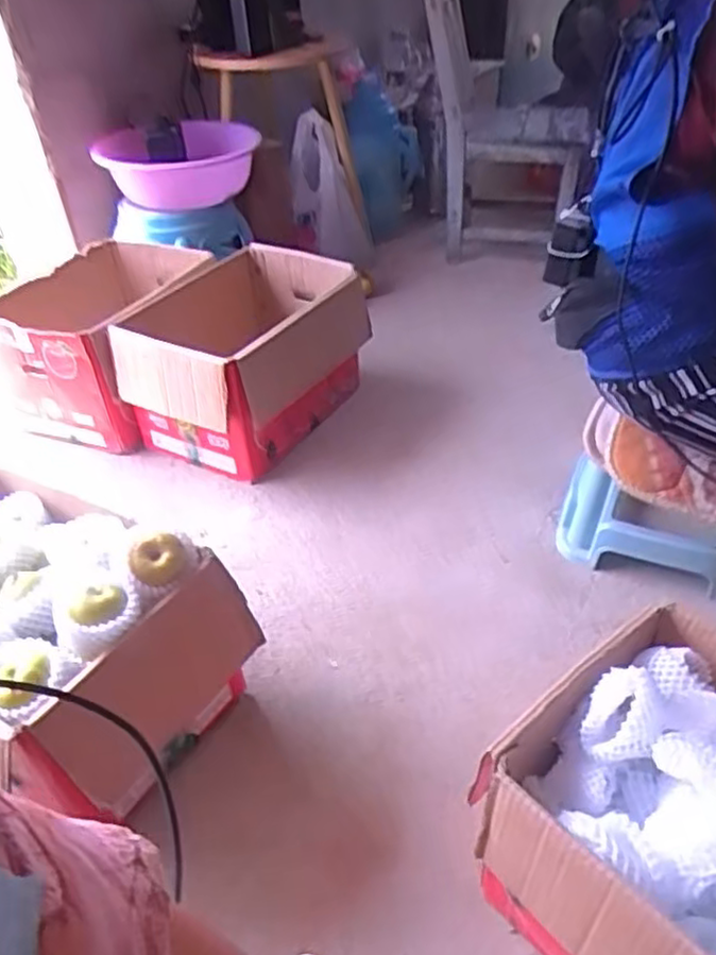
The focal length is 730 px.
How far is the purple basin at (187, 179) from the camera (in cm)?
149.7
